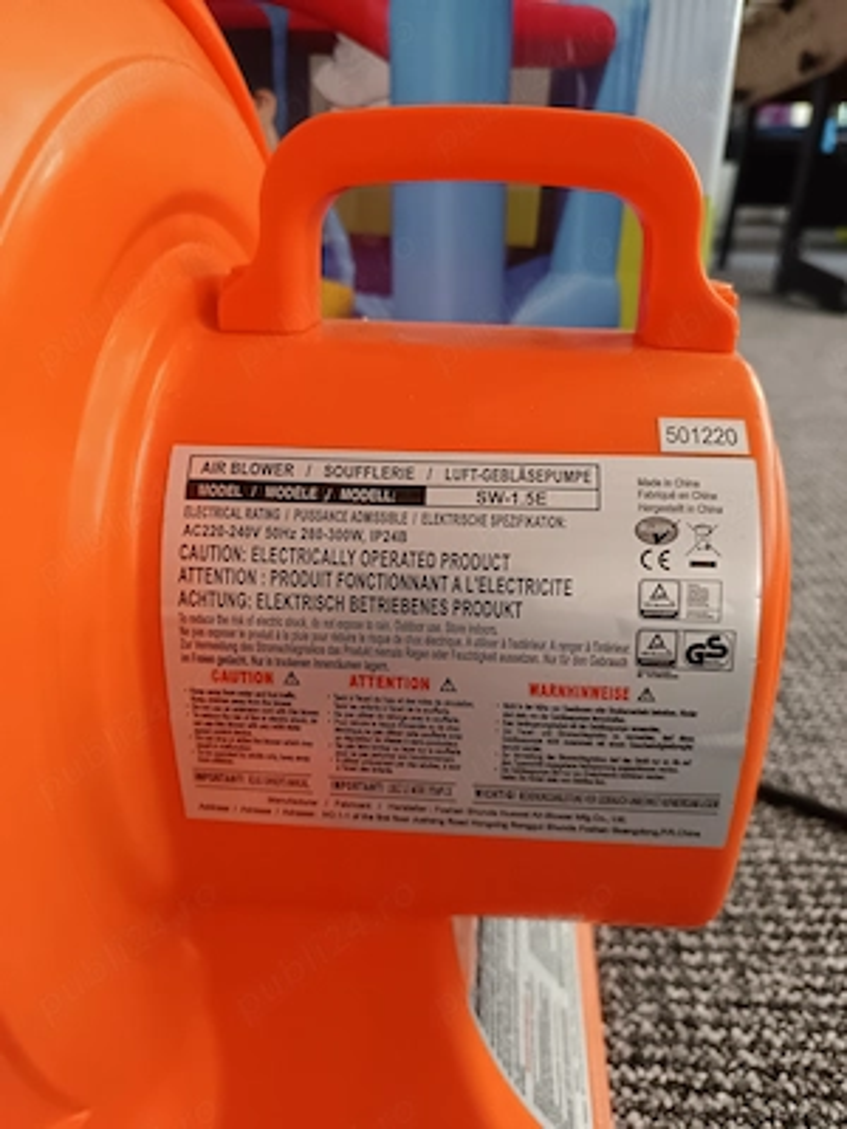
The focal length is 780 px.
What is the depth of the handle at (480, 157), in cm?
22.6
